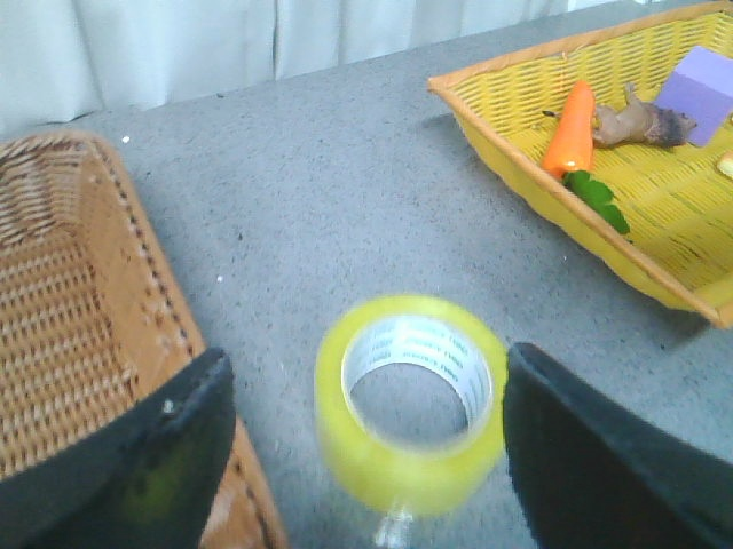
**Question:** If you ran np.flipud on the photo, which side would the carrot appear on, left or right?
**Answer:** right

**Question:** If a detector's box for the carrot landed squarely on the yellow tape, is the box displaced to the right or left of where it belongs?
**Answer:** left

**Question:** If this picture were rotated 90 degrees clockwise, which of the carrot or the yellow tape would be further left?
**Answer:** the yellow tape

**Question:** Someone directly behind the camera, looking where it looks, wants to face the brown basket at column 97, row 326. Should they turn right or left?
**Answer:** left

